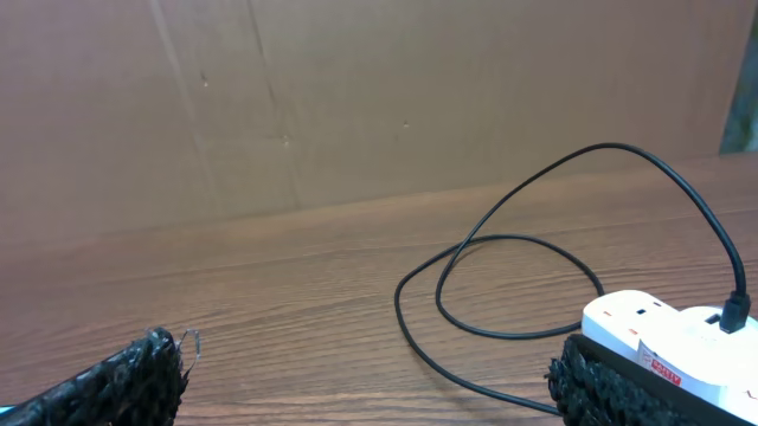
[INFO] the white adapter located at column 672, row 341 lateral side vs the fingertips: right
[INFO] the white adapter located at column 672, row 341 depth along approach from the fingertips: 0.116 m
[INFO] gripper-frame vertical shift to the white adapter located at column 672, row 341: 0.105 m down
